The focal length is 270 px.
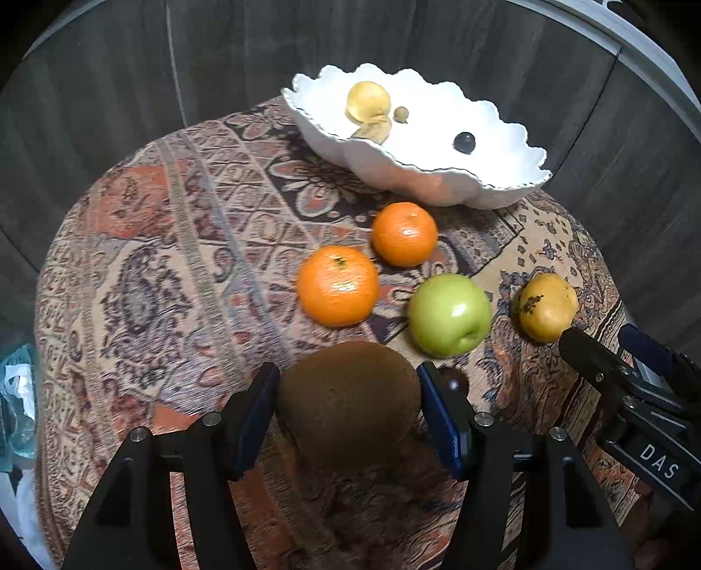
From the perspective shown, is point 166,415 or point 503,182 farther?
point 503,182

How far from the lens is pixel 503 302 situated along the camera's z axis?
18.4cm

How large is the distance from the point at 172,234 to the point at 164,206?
44 mm

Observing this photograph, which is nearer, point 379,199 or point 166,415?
point 166,415

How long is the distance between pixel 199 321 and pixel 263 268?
0.181 ft

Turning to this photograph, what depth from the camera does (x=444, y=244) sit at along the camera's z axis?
0.206 meters

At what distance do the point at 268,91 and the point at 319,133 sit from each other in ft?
1.020

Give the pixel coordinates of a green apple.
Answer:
[450, 314]

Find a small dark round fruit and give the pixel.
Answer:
(454, 379)

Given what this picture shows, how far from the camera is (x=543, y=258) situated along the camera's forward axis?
215 mm

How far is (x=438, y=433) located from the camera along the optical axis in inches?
3.16

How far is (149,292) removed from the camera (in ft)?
0.498

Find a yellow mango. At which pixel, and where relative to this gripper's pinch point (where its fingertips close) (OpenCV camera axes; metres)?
[547,312], offset (0.136, -0.025, 0.015)

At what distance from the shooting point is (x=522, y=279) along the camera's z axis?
0.198 metres

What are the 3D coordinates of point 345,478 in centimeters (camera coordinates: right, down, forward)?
(-0.1, 9.3, 11.7)

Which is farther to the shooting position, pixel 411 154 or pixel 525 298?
pixel 411 154

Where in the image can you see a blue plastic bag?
(17,403)

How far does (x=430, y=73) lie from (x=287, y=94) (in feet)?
1.264

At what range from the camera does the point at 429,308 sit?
0.134 meters

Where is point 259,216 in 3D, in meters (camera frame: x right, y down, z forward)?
(-0.069, -0.064, 0.198)

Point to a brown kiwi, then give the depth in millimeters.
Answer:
[350,394], 90 millimeters

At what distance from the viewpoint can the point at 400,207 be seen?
0.563 feet
